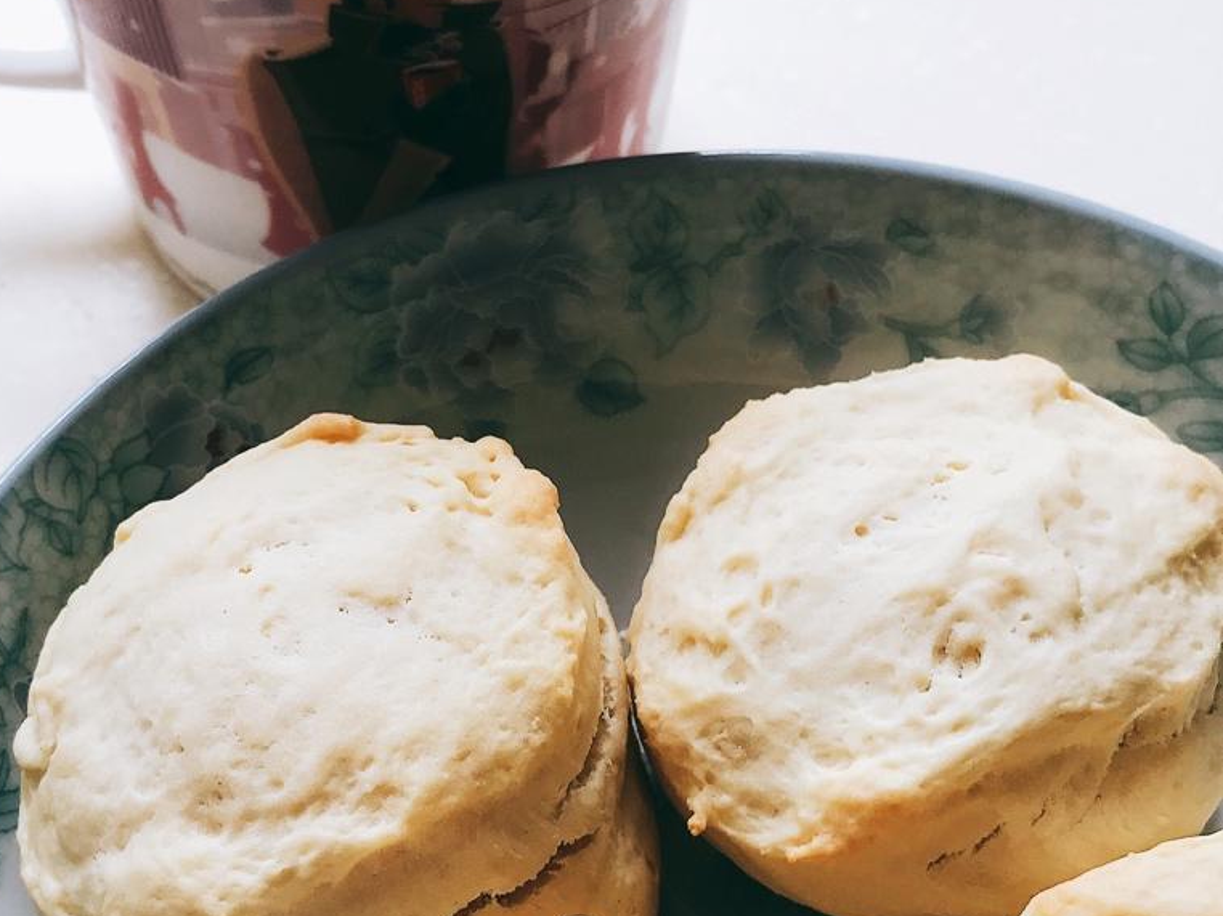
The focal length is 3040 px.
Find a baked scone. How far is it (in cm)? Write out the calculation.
Pixel: (337, 737)
Opposite edges: (36, 897), (596, 589)
Apparent size = sqrt((596 - 36)**2 + (897 - 589)**2) = 639 px
Real size ~ 6.5 cm
Depth = focal length * real size / apparent size = 3040 * 6.5 / 639 = 30.9 cm
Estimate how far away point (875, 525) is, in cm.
31.7
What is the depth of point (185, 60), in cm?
33.4
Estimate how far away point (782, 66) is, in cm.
41.4
